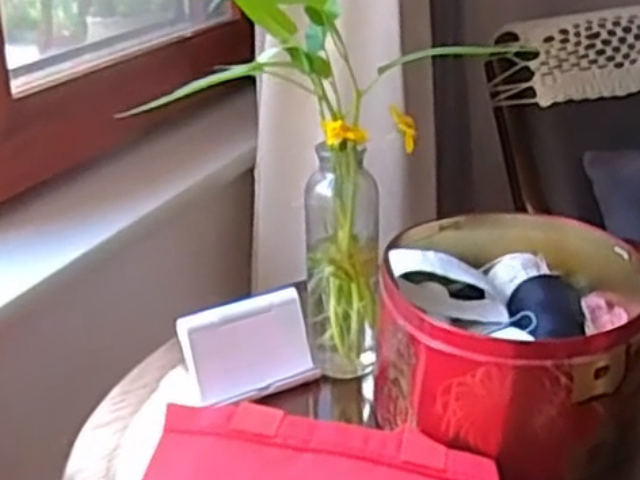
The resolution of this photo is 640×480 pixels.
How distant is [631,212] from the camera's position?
45.20 inches

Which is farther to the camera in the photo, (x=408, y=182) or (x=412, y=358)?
(x=408, y=182)

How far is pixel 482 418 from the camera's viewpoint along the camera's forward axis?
588 millimetres

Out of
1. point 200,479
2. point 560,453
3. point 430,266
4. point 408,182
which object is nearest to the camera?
point 200,479

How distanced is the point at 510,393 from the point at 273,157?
45.9 cm

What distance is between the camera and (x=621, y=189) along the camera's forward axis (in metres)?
1.160

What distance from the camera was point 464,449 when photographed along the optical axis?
1.953 feet

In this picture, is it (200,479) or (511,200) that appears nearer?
(200,479)

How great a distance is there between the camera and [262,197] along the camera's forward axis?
99.6 cm

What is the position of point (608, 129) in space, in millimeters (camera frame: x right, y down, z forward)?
(403, -153, 1176)

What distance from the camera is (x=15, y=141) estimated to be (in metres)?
0.860

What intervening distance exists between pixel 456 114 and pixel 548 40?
0.170 meters

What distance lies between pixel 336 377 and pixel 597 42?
2.307 ft

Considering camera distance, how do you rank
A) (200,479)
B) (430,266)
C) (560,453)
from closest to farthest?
(200,479) → (560,453) → (430,266)

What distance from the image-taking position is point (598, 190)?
3.746 ft

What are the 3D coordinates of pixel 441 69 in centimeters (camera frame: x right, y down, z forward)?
(14.6, -20.4, 103.0)

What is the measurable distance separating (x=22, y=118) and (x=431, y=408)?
49.7 cm

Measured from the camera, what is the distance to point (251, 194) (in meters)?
1.037

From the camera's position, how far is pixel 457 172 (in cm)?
114.2

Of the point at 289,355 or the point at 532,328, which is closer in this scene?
the point at 532,328

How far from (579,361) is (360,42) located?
0.466m

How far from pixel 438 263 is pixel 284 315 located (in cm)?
13.6

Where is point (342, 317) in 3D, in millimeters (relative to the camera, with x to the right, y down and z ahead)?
(20, 62, 716)
